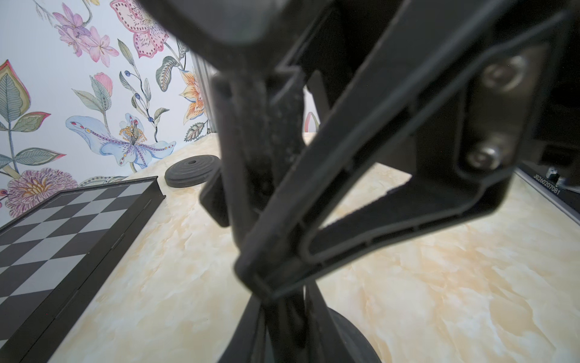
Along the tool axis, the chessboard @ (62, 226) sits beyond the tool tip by 129 millimetres.
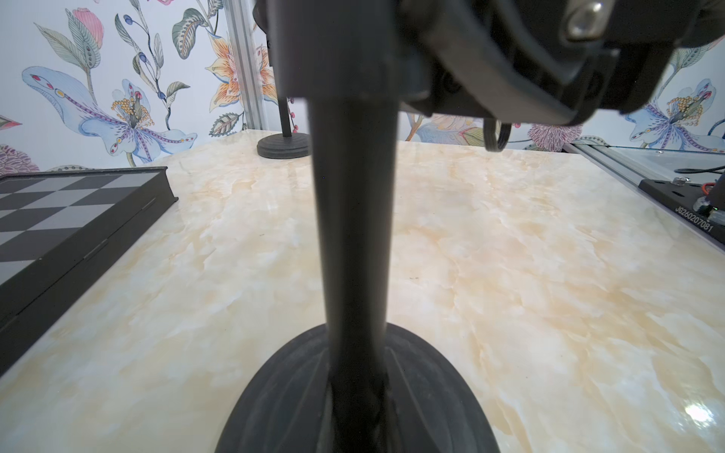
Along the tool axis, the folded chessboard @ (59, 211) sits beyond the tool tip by 123 millimetres.
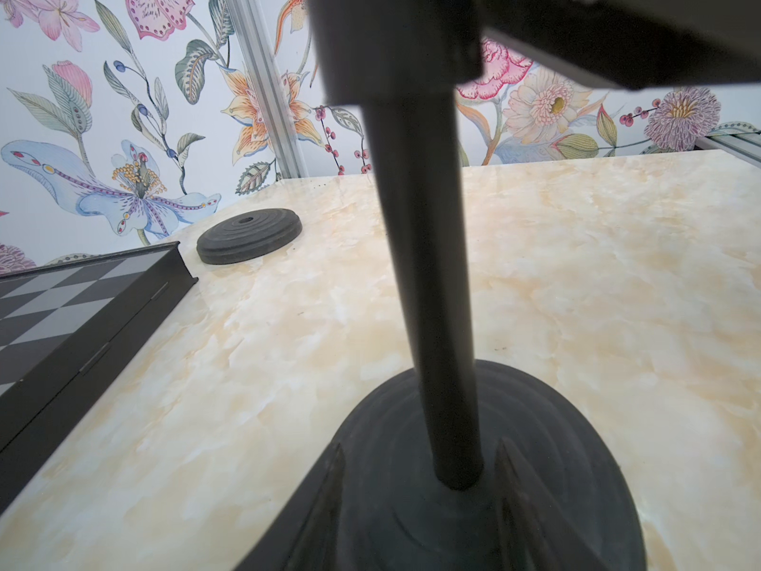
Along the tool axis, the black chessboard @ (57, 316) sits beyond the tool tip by 109 millimetres.
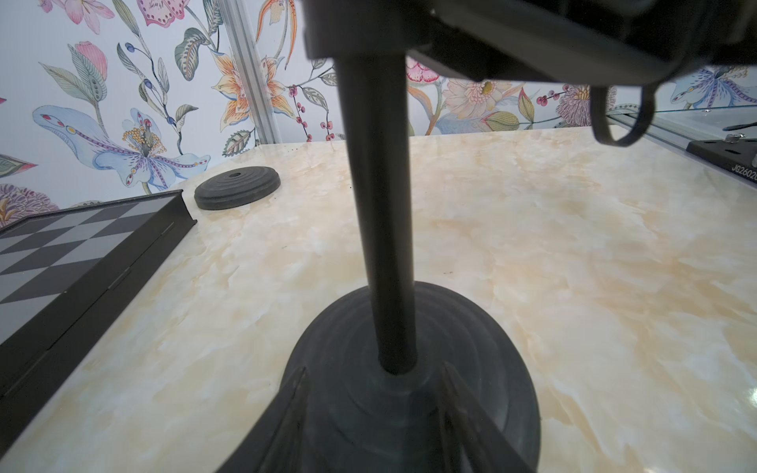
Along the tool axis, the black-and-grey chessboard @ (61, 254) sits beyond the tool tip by 107 millimetres.
